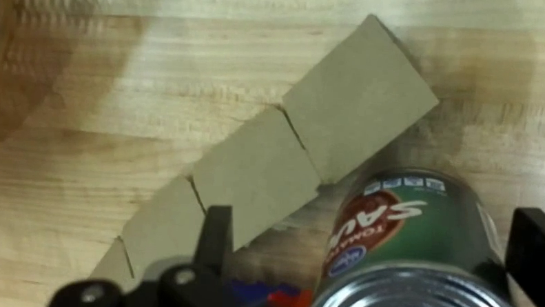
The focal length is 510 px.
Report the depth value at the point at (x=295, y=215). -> The point at (x=295, y=215) sits about 22.3 centimetres away.
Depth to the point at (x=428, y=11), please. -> Roughly 18.2 centimetres from the viewpoint.
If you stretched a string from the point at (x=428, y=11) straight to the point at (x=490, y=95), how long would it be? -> Best guess: 3.8 centimetres.
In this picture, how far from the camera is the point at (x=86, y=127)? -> Depth: 23.6 centimetres.
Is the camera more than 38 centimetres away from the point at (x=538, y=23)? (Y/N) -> N
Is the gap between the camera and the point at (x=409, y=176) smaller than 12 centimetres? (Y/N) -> N
